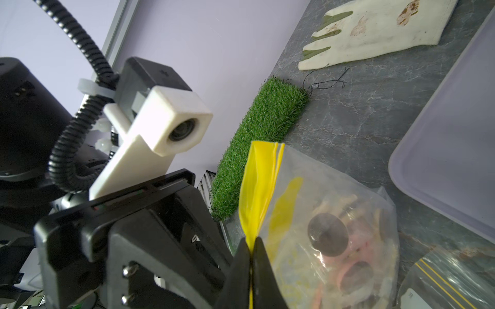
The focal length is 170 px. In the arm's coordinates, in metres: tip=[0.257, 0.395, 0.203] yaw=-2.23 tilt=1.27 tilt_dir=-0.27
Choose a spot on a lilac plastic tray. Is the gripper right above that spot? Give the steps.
Lilac plastic tray: pixel (442, 159)
Spot straight below the gripper: (382, 267)
Offset right in the picture ≈ 0.093 m
Offset up in the picture ≈ 0.085 m
Picture right, in the arm's axes = (cos(yaw), sin(yaw)) = (cos(-2.23), sin(-2.23)) = (-0.612, -0.790)
Picture up, in the arm's axes = (-sin(yaw), cos(yaw)) = (0.790, -0.612)
Move = offset right × picture right + offset up × picture up = 0.093 × (-0.612, -0.790) + 0.085 × (0.790, -0.612) = (0.010, -0.125) m
Goal = tip + move = (0.257, 0.395) + (0.010, -0.125) = (0.267, 0.270) m
Length of the move = √(0.010² + (-0.125)²) = 0.125 m
Lined up (within 0.02 m)? 0.125 ≥ 0.02, so no
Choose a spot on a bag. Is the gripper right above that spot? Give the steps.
Bag: pixel (440, 284)
Spot straight below the gripper: (382, 267)
Offset right in the picture ≈ 0.042 m
Offset up in the picture ≈ -0.015 m
Picture right, in the arm's axes = (cos(yaw), sin(yaw)) = (cos(-2.23), sin(-2.23)) = (-0.612, -0.790)
Picture up, in the arm's axes = (-sin(yaw), cos(yaw)) = (0.790, -0.612)
Move = offset right × picture right + offset up × picture up = 0.042 × (-0.612, -0.790) + (-0.015) × (0.790, -0.612) = (-0.038, -0.024) m
Goal = tip + move = (0.257, 0.395) + (-0.038, -0.024) = (0.219, 0.371) m
Length of the move = √((-0.038)² + (-0.024)²) = 0.045 m
Lined up (within 0.02 m)? 0.045 ≥ 0.02, so no
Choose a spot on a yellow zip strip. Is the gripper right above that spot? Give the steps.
Yellow zip strip: pixel (421, 260)
Spot straight below the gripper: (382, 267)
Offset right in the picture ≈ 0.038 m
Offset up in the picture ≈ 0.004 m
Picture right, in the arm's axes = (cos(yaw), sin(yaw)) = (cos(-2.23), sin(-2.23)) = (-0.612, -0.790)
Picture up, in the arm's axes = (-sin(yaw), cos(yaw)) = (0.790, -0.612)
Move = offset right × picture right + offset up × picture up = 0.038 × (-0.612, -0.790) + 0.004 × (0.790, -0.612) = (-0.020, -0.032) m
Goal = tip + move = (0.257, 0.395) + (-0.020, -0.032) = (0.237, 0.363) m
Length of the move = √((-0.020)² + (-0.032)²) = 0.038 m
Lined up (within 0.02 m)? 0.038 ≥ 0.02, so no
